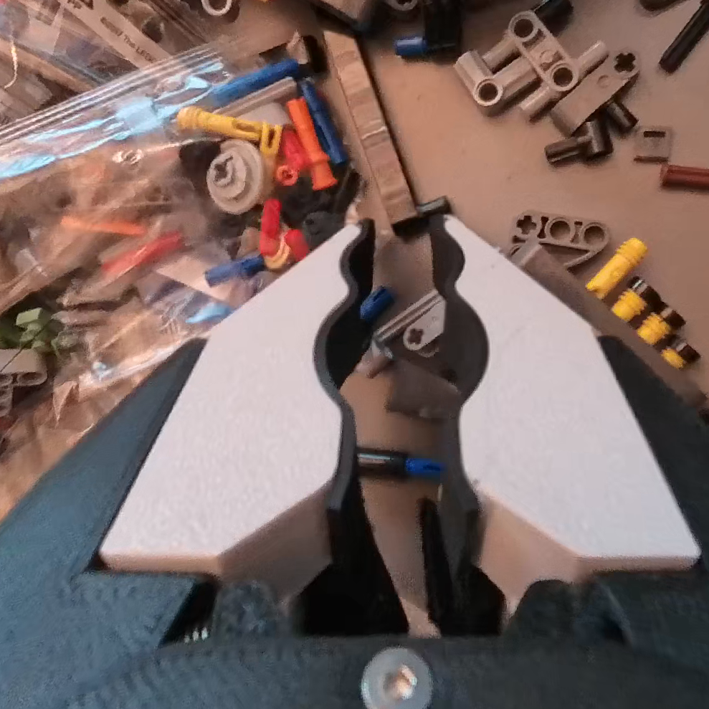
From the camera, how far is the spot at pixel (x=178, y=669)? Answer: 5.6 centimetres
How far does the camera sit from the spot at pixel (x=273, y=322)? Answer: 9.9 centimetres
Which has more distance from the camera: the spot at pixel (x=1, y=227) or the spot at pixel (x=356, y=657)? Answer: the spot at pixel (x=1, y=227)
Please tell me the depth of the spot at pixel (x=22, y=11) as seen from the camera. Answer: 14.5 centimetres
camera to the spot at pixel (x=486, y=664) distance pls Answer: 5.3 centimetres
Let me check the distance from the spot at pixel (x=273, y=322) to the spot at pixel (x=1, y=227). Answer: 10.6 centimetres
